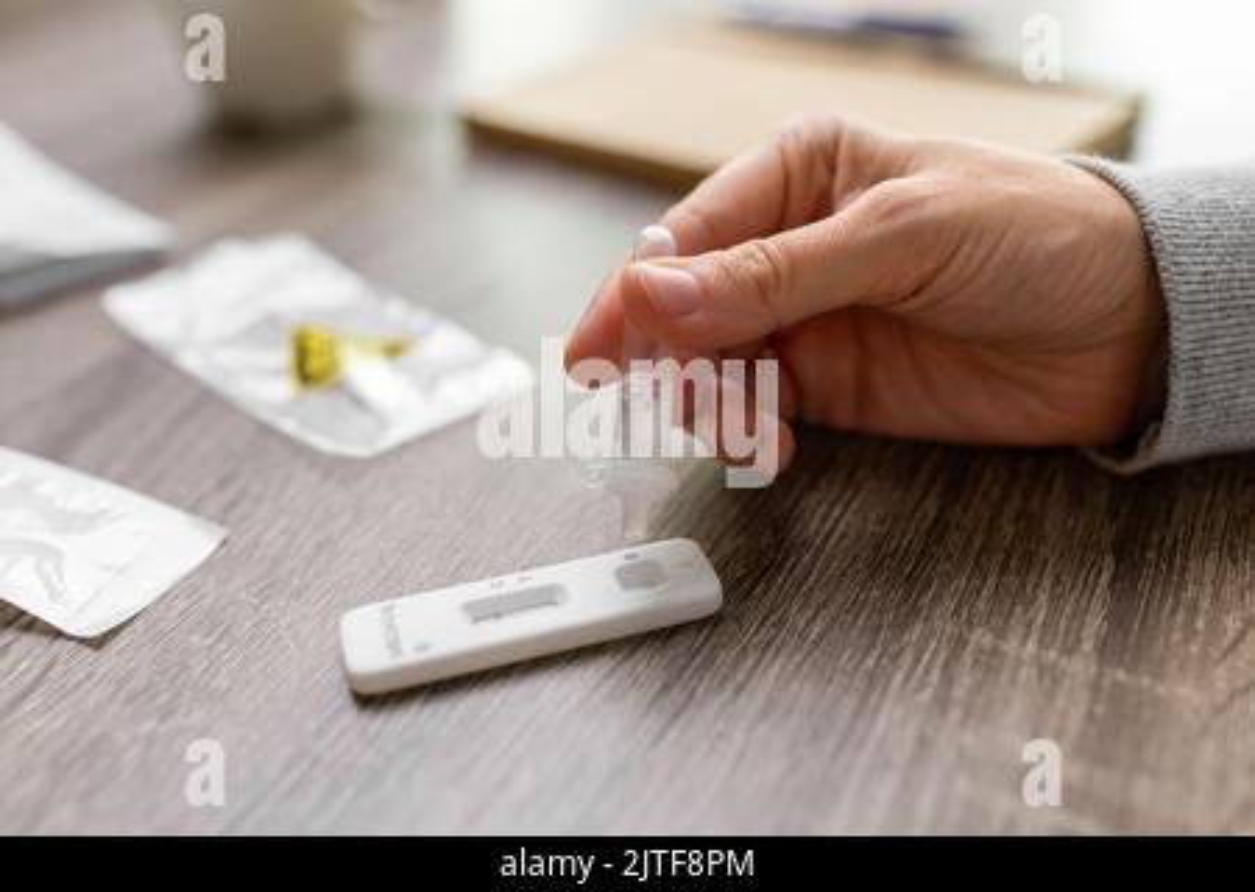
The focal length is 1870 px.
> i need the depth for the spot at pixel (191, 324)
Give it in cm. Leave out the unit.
42.0
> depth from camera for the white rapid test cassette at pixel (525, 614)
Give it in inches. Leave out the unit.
12.8
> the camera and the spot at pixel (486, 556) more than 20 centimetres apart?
yes
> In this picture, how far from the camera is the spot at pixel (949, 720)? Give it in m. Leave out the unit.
0.310
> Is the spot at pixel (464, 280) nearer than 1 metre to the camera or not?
yes
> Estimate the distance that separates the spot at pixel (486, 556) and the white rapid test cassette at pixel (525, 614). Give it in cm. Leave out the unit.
2.4
